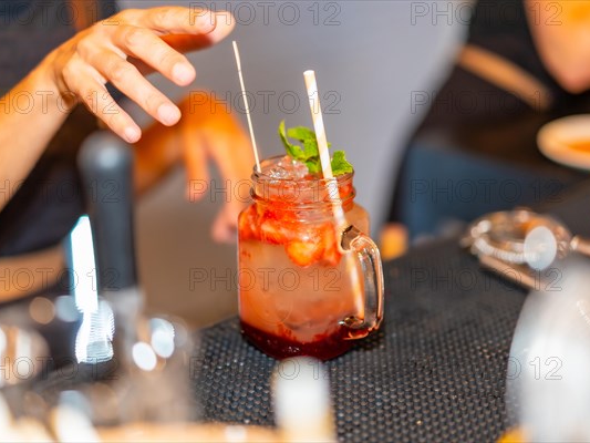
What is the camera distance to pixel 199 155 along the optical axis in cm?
113

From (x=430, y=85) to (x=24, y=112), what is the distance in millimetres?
2419

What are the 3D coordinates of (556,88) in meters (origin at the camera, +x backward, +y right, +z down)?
(-1.68, 0.58, -0.30)

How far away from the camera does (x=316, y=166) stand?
2.33 feet

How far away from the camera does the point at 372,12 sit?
2.98 meters

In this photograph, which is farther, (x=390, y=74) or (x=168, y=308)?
(x=390, y=74)

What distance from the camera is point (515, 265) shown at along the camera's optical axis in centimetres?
89

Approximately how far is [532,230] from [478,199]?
0.51 metres

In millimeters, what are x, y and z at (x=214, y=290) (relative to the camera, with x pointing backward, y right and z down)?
(-2462, -263, 226)

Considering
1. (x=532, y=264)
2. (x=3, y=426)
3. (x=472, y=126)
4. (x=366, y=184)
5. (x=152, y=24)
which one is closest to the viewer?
(x=3, y=426)

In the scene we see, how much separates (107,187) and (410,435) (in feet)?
3.19

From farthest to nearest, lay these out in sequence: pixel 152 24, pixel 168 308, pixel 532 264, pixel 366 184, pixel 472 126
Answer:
1. pixel 366 184
2. pixel 168 308
3. pixel 472 126
4. pixel 532 264
5. pixel 152 24

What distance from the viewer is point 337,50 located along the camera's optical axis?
2931 mm

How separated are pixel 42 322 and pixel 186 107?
393mm

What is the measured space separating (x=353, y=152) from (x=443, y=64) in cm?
62

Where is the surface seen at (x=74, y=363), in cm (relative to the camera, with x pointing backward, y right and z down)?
(-74, -22, 14)

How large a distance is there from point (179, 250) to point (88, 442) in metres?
1.96

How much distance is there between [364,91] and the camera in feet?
9.97

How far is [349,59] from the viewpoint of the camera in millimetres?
2960

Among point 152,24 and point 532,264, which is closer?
point 152,24

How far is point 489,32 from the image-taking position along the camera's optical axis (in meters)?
1.73

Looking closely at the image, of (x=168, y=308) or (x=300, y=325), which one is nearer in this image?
(x=300, y=325)

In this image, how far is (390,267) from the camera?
3.07ft
